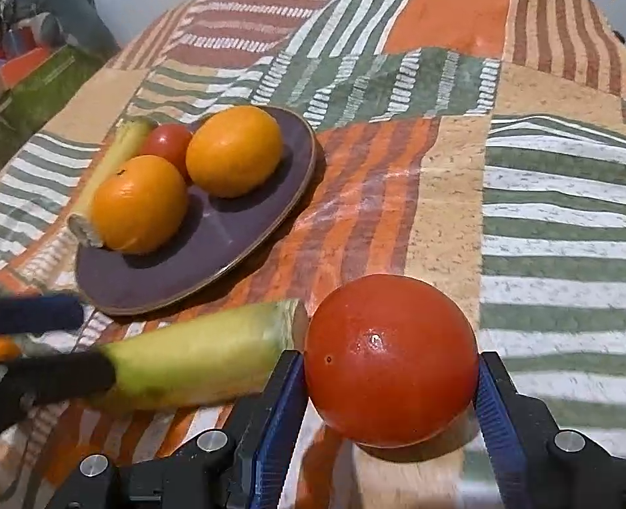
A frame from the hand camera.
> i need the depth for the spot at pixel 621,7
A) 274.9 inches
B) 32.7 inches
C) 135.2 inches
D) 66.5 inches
B) 32.7 inches
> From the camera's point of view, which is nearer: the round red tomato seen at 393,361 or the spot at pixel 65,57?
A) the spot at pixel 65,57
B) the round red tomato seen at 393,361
B) the round red tomato seen at 393,361
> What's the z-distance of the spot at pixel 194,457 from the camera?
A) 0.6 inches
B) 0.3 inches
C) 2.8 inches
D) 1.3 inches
C) 2.8 inches
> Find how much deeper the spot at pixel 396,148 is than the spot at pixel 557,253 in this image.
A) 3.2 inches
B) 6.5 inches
A) 3.2 inches
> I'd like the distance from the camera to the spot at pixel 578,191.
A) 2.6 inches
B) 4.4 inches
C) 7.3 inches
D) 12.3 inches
C) 7.3 inches
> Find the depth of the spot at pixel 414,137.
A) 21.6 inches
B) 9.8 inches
B) 9.8 inches
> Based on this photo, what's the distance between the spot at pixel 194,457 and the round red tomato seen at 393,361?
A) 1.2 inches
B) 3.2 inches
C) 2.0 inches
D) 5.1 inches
C) 2.0 inches
